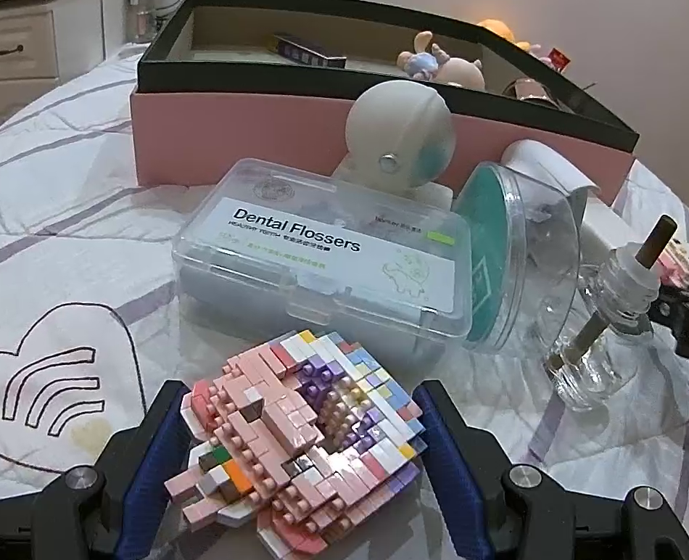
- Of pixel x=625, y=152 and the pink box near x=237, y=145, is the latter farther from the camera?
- No.
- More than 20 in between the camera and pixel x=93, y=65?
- Yes.
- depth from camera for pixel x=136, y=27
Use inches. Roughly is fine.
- Pixel x=136, y=27 has a depth from the camera of 44 in.
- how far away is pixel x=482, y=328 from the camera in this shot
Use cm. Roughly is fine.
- Along the camera's viewing axis, pixel x=482, y=328 is 13 cm out.
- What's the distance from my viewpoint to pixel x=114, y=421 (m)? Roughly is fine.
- The distance between the lens and pixel x=114, y=421 is 0.11 m.
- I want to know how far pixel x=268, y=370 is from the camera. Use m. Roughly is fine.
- The camera is separated from pixel x=268, y=370 by 0.10 m.
